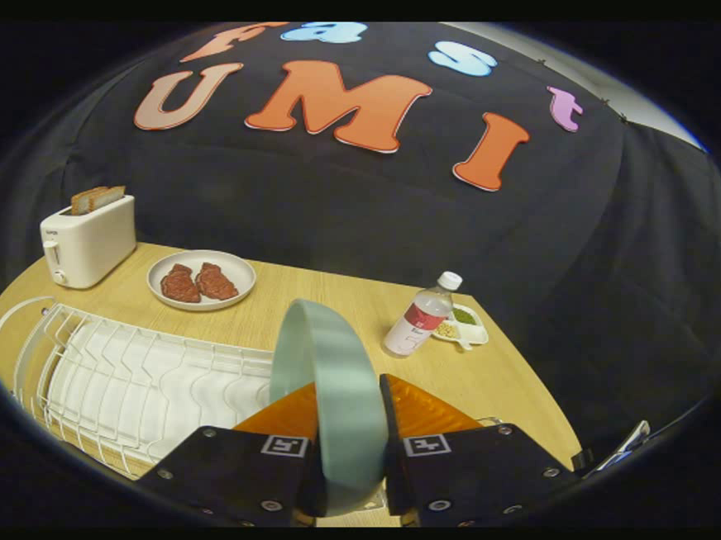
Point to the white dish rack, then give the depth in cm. 145,381, 22.7 centimetres
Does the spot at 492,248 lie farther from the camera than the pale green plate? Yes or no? yes
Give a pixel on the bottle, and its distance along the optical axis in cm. 422,316, 37.0 centimetres
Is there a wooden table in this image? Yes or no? yes
